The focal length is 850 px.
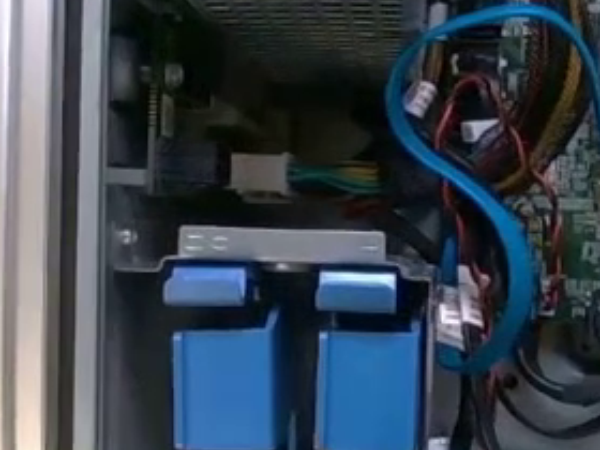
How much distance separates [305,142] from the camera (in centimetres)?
30.6

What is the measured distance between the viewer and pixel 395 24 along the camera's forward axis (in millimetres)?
206

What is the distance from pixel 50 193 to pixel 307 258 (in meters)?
0.194

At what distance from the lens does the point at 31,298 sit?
1.126 feet

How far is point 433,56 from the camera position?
0.290 meters

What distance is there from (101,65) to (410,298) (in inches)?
3.14

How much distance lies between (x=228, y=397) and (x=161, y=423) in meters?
0.049

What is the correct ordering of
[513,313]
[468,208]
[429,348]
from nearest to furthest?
[429,348], [513,313], [468,208]

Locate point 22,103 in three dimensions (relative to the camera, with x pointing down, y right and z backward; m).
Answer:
(-0.049, -0.112, -0.346)

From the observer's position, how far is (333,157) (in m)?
0.303

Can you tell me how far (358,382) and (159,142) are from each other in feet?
0.233

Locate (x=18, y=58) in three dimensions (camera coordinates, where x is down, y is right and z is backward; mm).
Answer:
(-67, -114, -346)

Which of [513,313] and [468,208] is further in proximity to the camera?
[468,208]

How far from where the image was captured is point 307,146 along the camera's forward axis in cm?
30.6

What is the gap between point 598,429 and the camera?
0.309 meters

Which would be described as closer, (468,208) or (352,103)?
(468,208)

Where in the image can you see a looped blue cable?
(491,206)

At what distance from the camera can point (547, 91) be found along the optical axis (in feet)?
0.810
